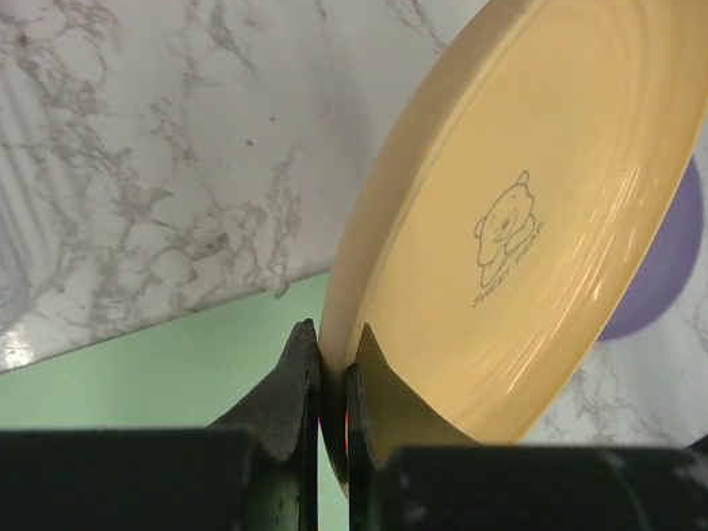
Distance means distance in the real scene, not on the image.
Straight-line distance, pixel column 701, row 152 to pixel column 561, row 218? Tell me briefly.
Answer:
About 41.6 centimeters, straight-line.
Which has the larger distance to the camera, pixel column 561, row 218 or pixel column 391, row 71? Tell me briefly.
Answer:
Looks like pixel column 391, row 71.
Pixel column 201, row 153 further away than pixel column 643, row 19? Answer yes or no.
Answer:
Yes.
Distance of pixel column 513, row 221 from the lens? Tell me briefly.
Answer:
Roughly 18.4 centimeters from the viewpoint.
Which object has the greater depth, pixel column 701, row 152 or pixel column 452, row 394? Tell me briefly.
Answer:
Pixel column 701, row 152, by depth.
